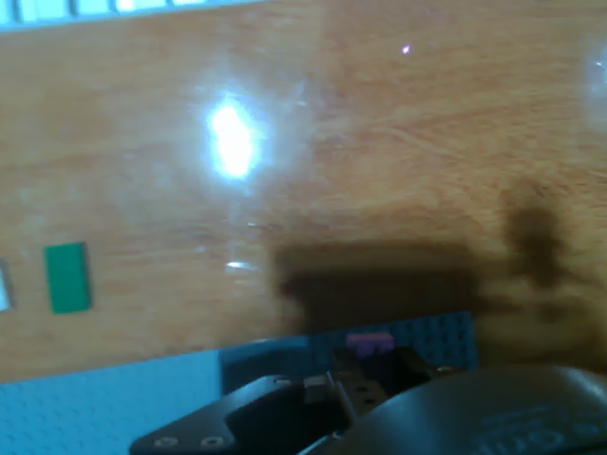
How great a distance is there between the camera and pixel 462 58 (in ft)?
0.919

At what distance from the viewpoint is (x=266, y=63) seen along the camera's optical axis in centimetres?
27.2

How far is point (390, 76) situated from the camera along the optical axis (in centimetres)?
27.7

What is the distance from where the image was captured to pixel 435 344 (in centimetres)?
27.6

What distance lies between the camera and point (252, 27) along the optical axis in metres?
0.271

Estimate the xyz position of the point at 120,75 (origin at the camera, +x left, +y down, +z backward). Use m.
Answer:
(0.086, -0.072, -0.267)

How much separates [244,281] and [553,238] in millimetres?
152

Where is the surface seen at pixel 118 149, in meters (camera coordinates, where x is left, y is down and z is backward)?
(0.088, -0.037, -0.268)

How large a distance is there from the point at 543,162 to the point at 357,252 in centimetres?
10.0

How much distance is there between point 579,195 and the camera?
288 mm

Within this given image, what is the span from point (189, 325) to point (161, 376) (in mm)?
27

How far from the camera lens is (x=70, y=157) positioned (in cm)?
26.6

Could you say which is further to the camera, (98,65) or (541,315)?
(541,315)

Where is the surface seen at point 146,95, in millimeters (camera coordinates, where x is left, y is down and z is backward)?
(74, -62, -268)

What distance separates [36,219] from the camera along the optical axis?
0.872ft

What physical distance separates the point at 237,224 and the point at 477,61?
0.140 metres

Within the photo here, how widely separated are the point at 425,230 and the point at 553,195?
0.213 feet

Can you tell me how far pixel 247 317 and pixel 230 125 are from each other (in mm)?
93

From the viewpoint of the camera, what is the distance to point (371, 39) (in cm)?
27.6
